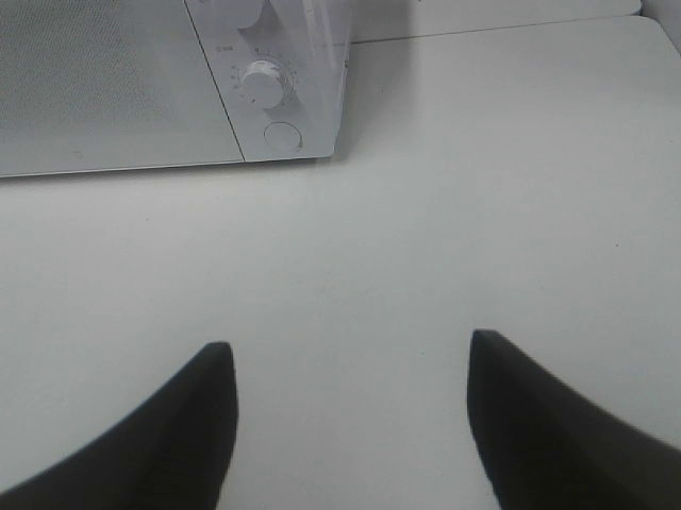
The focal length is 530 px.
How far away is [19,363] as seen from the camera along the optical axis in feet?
1.420

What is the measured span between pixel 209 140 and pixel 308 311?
20.1cm

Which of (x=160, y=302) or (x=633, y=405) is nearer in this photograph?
(x=633, y=405)

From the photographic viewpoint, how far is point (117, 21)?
0.425 metres

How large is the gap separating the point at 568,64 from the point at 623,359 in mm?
361

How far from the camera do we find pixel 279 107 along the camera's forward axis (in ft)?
1.565

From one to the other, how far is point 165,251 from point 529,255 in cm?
32.0

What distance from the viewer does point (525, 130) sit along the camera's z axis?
0.535 meters

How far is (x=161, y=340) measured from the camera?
1.406 feet

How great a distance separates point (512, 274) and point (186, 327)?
10.46 inches

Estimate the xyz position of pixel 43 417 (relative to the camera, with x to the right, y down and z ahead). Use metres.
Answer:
(-0.221, 0.134, 0.399)

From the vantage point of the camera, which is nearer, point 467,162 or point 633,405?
point 633,405

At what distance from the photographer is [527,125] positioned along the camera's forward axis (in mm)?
538

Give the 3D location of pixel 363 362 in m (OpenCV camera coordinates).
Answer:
(0.017, 0.093, 0.393)

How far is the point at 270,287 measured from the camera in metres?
0.449

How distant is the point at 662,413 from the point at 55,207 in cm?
55.7

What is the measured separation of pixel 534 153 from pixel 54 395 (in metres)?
0.461

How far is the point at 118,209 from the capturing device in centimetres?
53.7

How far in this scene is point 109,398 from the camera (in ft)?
1.316

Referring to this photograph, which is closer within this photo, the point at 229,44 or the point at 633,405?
the point at 633,405

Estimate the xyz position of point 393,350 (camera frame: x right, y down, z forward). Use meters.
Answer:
(0.039, 0.085, 0.397)
